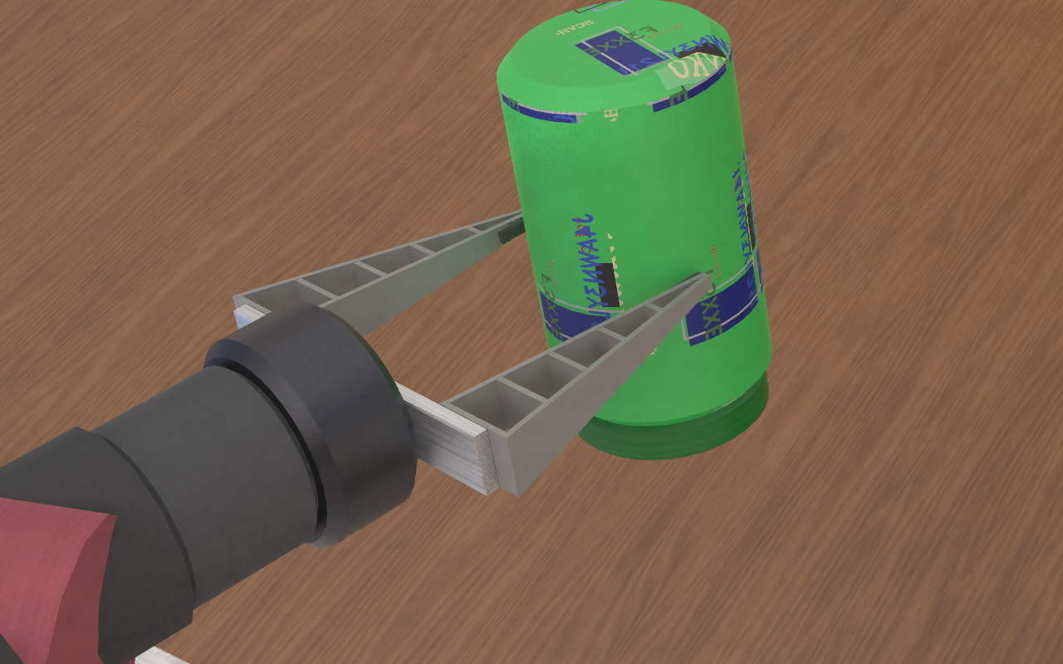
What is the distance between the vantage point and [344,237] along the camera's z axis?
2307mm

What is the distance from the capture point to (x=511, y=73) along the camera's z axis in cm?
80.0

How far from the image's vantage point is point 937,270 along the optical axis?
2288mm

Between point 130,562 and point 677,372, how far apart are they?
21.7 centimetres

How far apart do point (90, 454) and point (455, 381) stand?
4.786ft

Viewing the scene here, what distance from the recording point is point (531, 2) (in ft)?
8.514

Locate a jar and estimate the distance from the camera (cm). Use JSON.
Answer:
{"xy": [643, 212], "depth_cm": 79.2}

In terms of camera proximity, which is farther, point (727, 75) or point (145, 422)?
point (727, 75)

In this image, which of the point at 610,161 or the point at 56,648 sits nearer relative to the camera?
the point at 56,648

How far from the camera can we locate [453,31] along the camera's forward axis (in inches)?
100.55

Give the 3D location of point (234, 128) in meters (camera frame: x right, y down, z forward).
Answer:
(-0.302, -0.208, 2.428)

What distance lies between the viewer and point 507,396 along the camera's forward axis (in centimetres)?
75.4

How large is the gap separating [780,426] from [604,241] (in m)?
1.352

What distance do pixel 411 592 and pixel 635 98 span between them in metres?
1.252

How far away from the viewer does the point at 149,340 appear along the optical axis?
7.211 feet

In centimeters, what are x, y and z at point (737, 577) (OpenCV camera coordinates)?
(17.3, 20.6, 200.2)

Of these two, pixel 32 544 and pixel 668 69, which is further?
pixel 668 69

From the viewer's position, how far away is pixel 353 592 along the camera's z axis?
1982mm
